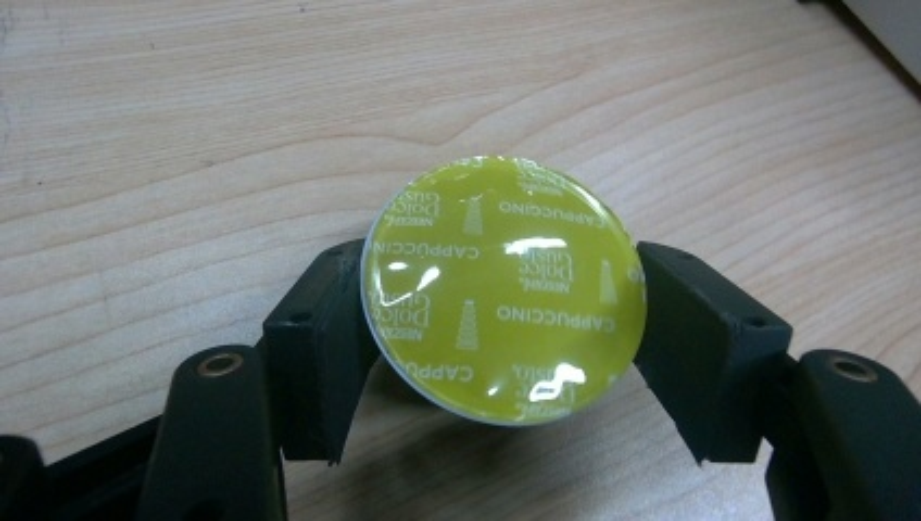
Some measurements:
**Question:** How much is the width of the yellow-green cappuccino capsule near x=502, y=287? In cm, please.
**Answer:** 4.7 cm

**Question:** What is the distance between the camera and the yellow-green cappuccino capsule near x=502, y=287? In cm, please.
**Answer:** 7.7 cm

